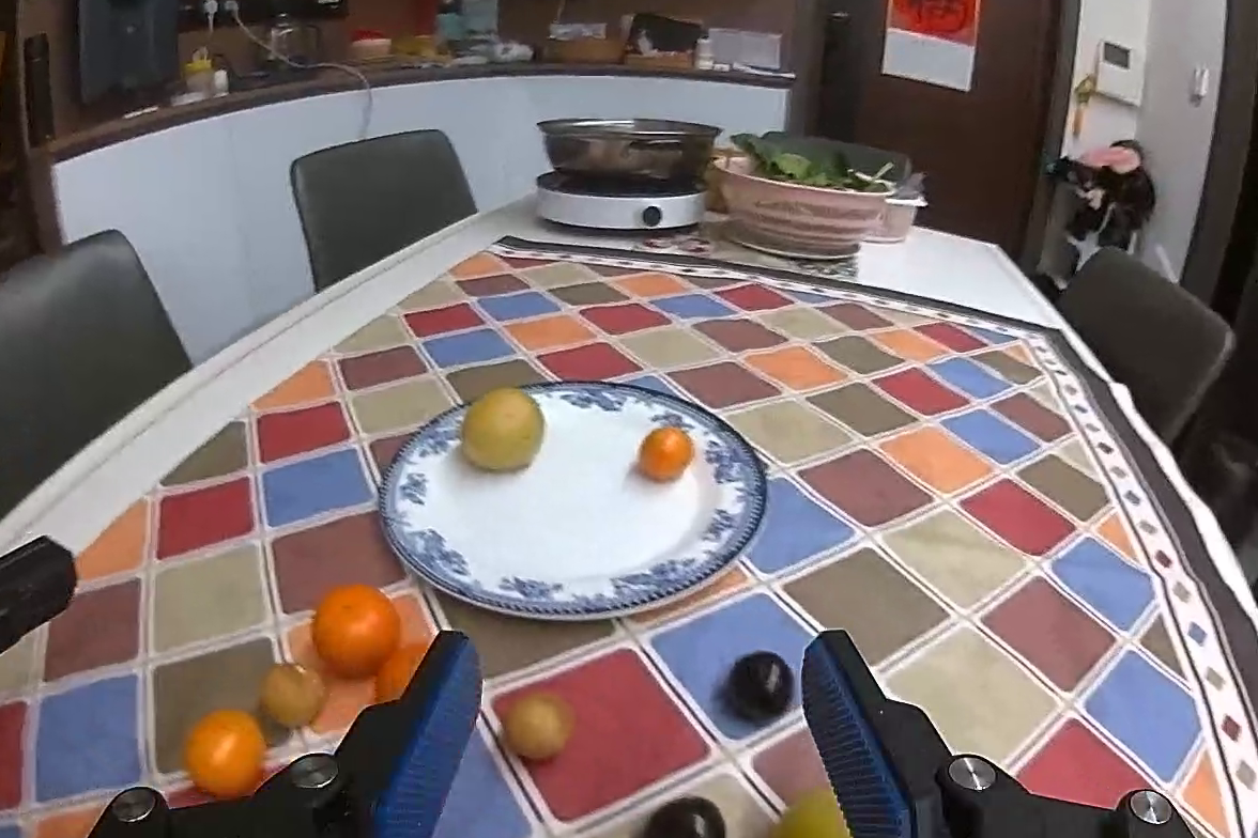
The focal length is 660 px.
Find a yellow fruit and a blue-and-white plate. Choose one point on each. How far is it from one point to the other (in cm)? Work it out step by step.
Yellow fruit: at (503, 427), depth ≈ 36.7 cm
Blue-and-white plate: at (563, 538), depth ≈ 34.4 cm
Gap in the image plane ≈ 7.0 cm
Depth gap = 36.7 - 34.4 = 2.3 cm
Total distance = sqrt(gap in the image plane^2 + depth gap^2) = sqrt(7.0^2 + 2.3^2) = 7.4 cm
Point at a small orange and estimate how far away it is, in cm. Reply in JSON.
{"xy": [354, 629], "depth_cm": 24.7}
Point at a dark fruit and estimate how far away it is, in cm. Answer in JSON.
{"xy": [687, 832], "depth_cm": 19.4}
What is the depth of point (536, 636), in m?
0.290
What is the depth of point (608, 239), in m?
0.838
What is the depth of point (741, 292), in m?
0.686
